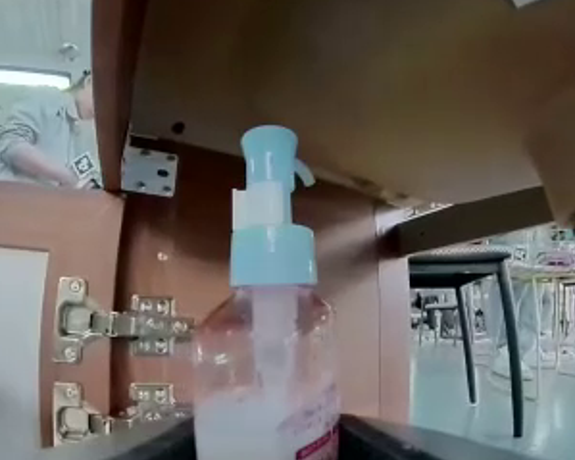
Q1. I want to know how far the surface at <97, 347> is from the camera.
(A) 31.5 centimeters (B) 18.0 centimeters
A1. (B) 18.0 centimeters

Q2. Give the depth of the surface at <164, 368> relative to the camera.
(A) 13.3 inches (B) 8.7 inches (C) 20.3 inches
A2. (B) 8.7 inches

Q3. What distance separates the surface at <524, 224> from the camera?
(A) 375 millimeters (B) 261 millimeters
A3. (B) 261 millimeters

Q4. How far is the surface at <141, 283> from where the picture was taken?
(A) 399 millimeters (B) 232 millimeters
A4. (B) 232 millimeters

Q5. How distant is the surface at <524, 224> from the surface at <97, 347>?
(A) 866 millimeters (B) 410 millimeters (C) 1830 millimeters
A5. (B) 410 millimeters

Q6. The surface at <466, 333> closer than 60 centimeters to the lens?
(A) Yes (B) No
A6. (B) No

